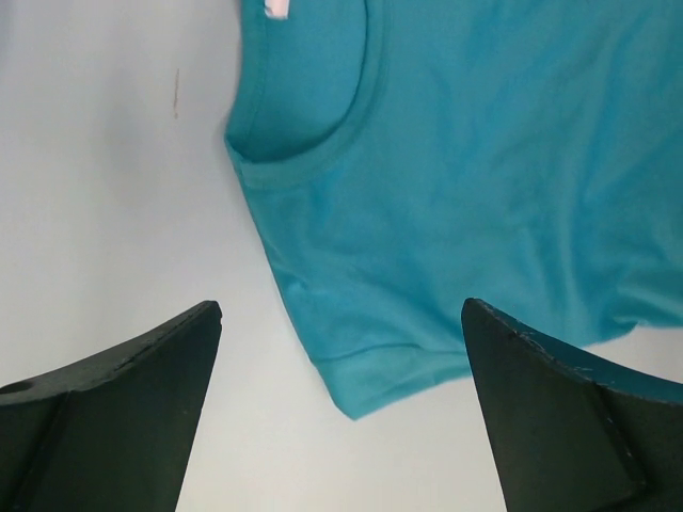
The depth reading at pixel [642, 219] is 30.0 cm.
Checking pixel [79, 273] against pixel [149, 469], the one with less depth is pixel [149, 469].
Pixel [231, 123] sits 23.3 cm from the camera.
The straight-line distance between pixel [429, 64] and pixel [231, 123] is 12.2 cm.
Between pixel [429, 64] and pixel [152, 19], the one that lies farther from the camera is pixel [429, 64].
